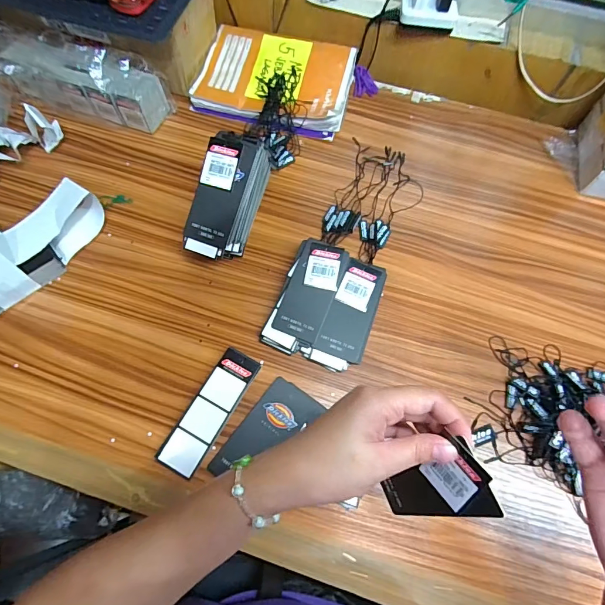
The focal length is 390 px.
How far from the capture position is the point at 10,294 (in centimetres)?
40.2

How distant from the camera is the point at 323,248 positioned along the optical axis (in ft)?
1.40

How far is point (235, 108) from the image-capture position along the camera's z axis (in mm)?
526

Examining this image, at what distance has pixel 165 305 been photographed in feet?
1.39

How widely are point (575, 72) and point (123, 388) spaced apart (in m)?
0.67

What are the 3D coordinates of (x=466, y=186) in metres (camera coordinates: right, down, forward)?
(0.211, -0.150, 0.500)

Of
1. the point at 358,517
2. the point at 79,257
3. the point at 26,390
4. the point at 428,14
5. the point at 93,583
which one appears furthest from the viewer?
the point at 428,14

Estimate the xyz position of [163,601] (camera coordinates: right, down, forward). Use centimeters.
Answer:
(-9.2, 19.8, 25.7)

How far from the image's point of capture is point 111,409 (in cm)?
38.1

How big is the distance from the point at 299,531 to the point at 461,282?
310 millimetres

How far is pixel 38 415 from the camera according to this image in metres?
0.38

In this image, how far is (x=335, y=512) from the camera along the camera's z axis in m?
0.35

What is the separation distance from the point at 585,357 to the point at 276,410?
0.34m

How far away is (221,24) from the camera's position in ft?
1.84

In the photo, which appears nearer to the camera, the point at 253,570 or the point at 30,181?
the point at 253,570

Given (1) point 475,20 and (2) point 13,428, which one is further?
(1) point 475,20

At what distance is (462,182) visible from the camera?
0.50m

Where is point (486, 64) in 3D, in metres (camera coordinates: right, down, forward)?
(0.250, -0.322, 0.526)

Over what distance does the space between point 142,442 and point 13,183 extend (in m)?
0.37

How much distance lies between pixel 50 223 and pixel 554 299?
22.40 inches

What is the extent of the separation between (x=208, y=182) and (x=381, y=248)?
0.684 feet

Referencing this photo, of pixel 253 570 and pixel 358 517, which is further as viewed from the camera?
pixel 253 570

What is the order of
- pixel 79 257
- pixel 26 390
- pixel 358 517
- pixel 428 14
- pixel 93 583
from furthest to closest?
pixel 428 14, pixel 79 257, pixel 26 390, pixel 358 517, pixel 93 583
